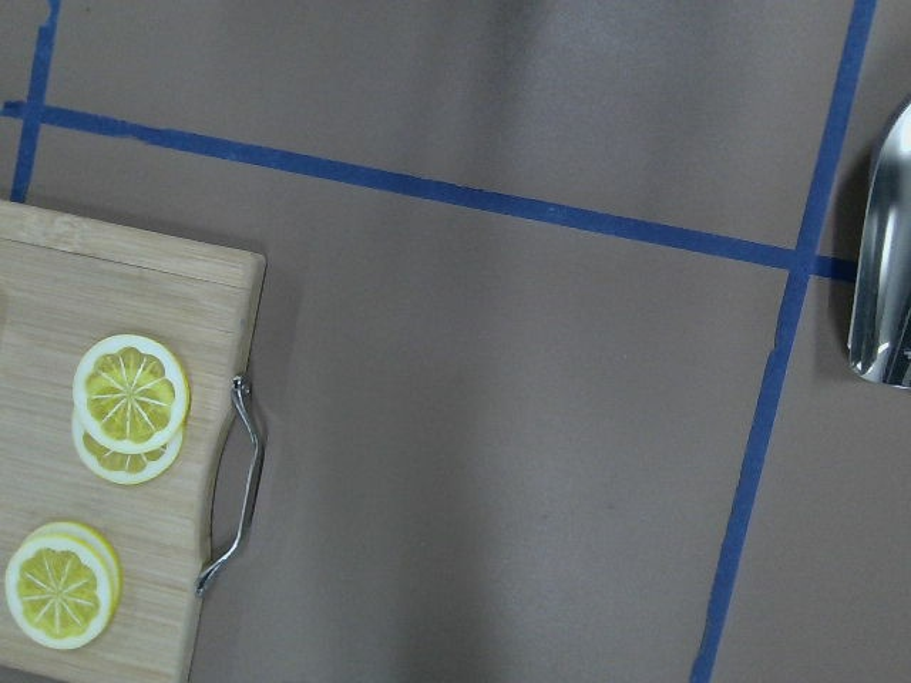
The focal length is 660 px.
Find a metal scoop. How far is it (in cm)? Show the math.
Location: (880, 319)
Opposite edges: (879, 144), (879, 382)
Size in pixels = 382 - 144 = 238 px
Physical size: about 10.9 cm
Distance = focal length * physical size / size in pixels = 660 * 10.9 / 238 = 30.2 cm
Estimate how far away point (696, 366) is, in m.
0.326
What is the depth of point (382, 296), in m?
0.338
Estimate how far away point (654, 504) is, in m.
0.332
